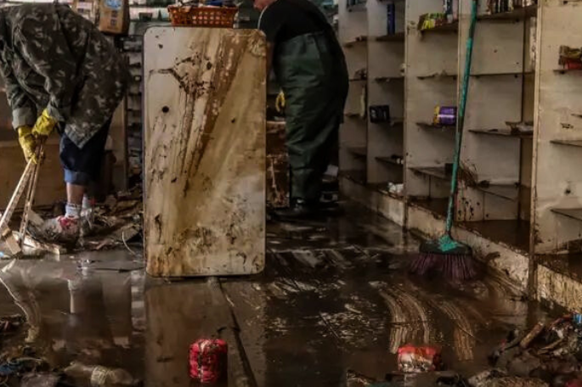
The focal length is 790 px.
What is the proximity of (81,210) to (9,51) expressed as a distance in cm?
113

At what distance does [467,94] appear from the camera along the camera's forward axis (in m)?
4.76

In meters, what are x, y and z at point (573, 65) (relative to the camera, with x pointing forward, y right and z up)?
(3.72, 1.34, 0.61)

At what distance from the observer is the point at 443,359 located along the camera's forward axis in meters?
3.03

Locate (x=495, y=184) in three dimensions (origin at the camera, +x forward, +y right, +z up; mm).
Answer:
(4864, 1265, 55)

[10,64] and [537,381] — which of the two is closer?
[537,381]

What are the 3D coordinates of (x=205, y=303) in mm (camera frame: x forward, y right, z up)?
(3775, -411, -526)

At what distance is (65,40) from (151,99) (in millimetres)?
1206

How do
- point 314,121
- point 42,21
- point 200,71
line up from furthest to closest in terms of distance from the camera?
1. point 314,121
2. point 42,21
3. point 200,71

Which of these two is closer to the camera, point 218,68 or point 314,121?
point 218,68

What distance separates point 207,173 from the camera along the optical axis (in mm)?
4077

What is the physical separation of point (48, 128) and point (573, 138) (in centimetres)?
307

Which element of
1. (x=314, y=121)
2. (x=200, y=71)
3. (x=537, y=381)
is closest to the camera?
(x=537, y=381)

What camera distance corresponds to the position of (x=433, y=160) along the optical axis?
5.68m

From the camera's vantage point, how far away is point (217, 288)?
404 cm

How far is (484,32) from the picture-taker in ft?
15.7

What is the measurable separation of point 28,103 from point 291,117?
6.50 ft

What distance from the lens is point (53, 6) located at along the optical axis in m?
4.90

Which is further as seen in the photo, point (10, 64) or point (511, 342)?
point (10, 64)

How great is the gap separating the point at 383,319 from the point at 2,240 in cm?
272

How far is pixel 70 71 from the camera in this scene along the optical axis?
4.80 m

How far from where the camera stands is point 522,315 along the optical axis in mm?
3626

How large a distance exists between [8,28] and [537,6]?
10.0 feet
